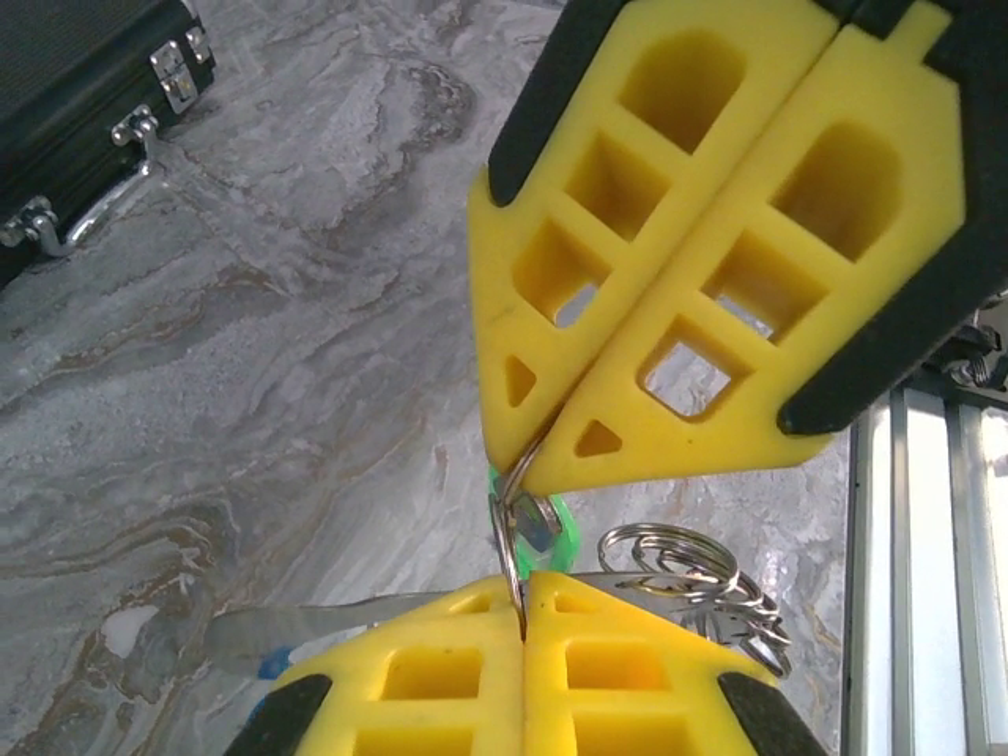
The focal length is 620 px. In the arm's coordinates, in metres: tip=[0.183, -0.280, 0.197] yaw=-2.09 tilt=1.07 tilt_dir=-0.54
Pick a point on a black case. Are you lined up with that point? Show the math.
Black case: at (100, 74)
Going straight down, the gripper lands at: (503, 741)
Error right in the image ≈ -0.246 m
Error up in the image ≈ 0.336 m
Image right, in the arm's axes = (cos(yaw), sin(yaw)) = (cos(-2.09), sin(-2.09)) = (-0.496, -0.868)
Image up, in the arm's axes = (-sin(yaw), cos(yaw)) = (0.868, -0.496)
Move = error right × image right + error up × image up = -0.246 × (-0.496, -0.868) + 0.336 × (0.868, -0.496) = (0.414, 0.047) m
Target = tip + move = (0.183, -0.280) + (0.414, 0.047) = (0.597, -0.233) m
Distance to move = √(0.414² + 0.047²) = 0.417 m
Lined up (within 0.02 m)? 0.417 ≥ 0.02, so no
